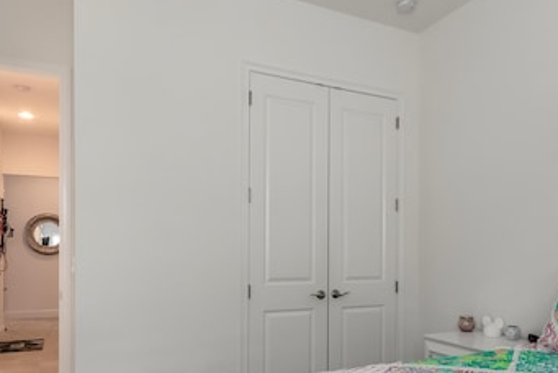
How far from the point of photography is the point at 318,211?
3464mm

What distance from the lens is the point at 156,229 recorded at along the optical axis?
3017 mm

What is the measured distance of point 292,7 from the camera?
3568 mm

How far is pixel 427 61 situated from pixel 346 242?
5.10ft

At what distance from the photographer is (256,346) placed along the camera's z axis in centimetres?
318

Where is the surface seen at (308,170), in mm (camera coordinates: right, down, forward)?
(218, -98, 3473)

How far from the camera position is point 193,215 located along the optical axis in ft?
10.3

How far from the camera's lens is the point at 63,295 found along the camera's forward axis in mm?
3501

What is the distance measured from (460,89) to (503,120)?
0.50 meters

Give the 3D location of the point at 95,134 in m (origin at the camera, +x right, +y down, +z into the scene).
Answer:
(-1.02, -0.27, 2.96)

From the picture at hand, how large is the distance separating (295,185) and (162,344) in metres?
1.35

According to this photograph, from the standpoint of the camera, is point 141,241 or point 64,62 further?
point 64,62

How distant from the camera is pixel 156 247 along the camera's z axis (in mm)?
3003

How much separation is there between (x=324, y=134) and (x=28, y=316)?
23.3 feet

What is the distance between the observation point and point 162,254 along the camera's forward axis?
3.01 m

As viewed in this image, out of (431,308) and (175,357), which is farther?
(431,308)

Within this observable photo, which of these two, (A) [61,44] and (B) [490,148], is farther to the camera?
(A) [61,44]

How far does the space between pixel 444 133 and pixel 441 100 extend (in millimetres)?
256

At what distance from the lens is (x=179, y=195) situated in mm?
3102

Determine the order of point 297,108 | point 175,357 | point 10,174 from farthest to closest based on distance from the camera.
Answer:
point 10,174 → point 297,108 → point 175,357

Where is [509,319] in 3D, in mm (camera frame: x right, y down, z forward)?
(1411, 811, 2772)

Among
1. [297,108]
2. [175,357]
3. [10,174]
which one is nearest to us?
[175,357]

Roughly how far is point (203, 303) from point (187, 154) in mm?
934
